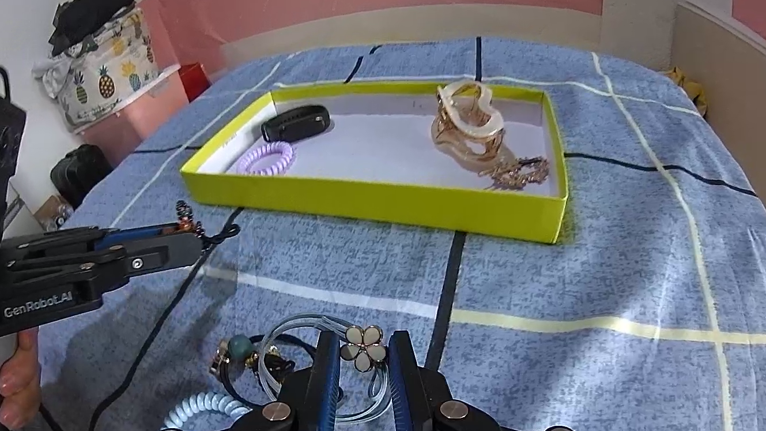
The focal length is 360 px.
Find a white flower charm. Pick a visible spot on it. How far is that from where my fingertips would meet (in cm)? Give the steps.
Where the fingertips would meet: at (363, 352), depth: about 12.9 cm
White flower charm: at (361, 349), depth: about 12.0 cm
Ahead = object depth - fingertip depth = 12.0 - 12.9 = -0.9 cm
Right of the fingertips: about -0.1 cm
Down from the fingertips: about -0.3 cm
Total distance = sqrt(ahead^2 + right^2 + down^2) = sqrt((-0.9)^2 + (-0.1)^2 + (-0.3)^2) = 1.0 cm
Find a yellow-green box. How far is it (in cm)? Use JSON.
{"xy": [531, 217], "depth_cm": 17.4}
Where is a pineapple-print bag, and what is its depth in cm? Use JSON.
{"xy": [114, 60], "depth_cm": 98.5}
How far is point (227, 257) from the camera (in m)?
0.224
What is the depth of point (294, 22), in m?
1.309
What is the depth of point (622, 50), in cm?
87.6
